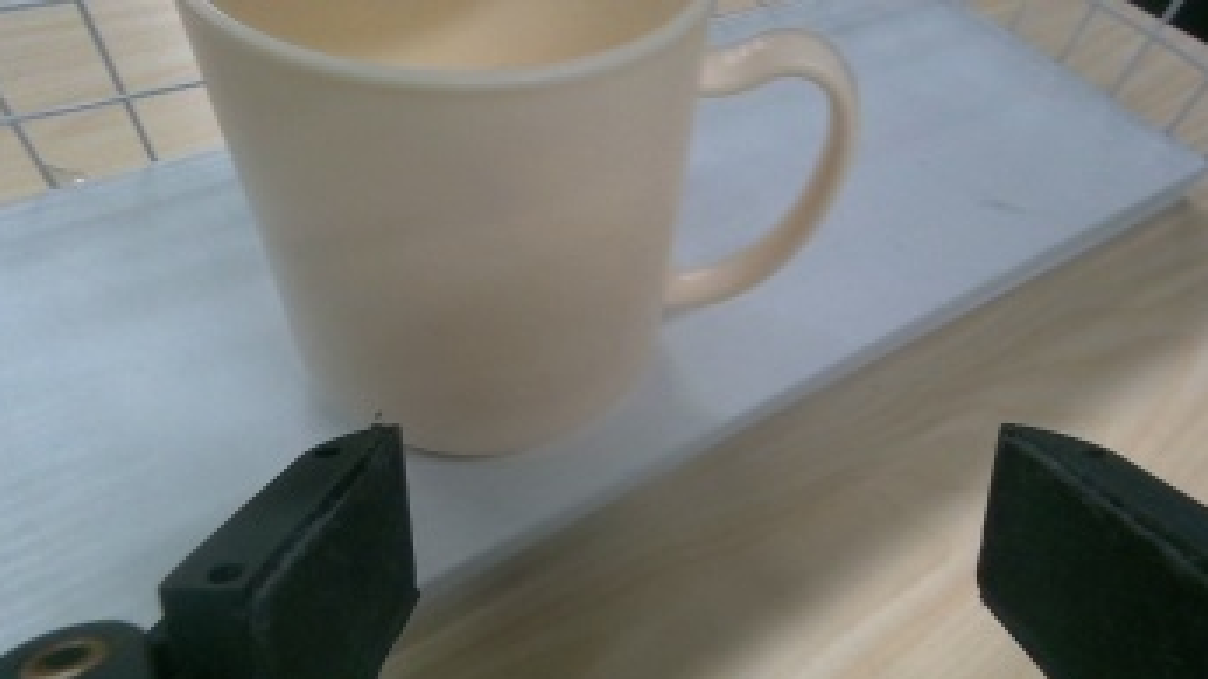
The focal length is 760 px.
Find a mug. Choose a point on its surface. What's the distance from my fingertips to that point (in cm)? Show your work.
Where the fingertips would meet: pixel (684, 470), depth ≈ 11.4 cm
Mug: pixel (463, 211), depth ≈ 11.5 cm
Ahead = object depth - fingertip depth = 11.5 - 11.4 = 0.1 cm
Right of the fingertips ≈ -3.3 cm
Down from the fingertips ≈ -3.9 cm
Total distance = √(ahead² + right² + down²) = √(0.1² + (-3.3)² + (-3.9)²) = 5.1 cm
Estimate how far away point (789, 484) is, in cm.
19.2
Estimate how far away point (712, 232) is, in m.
0.224
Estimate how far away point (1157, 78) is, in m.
0.335
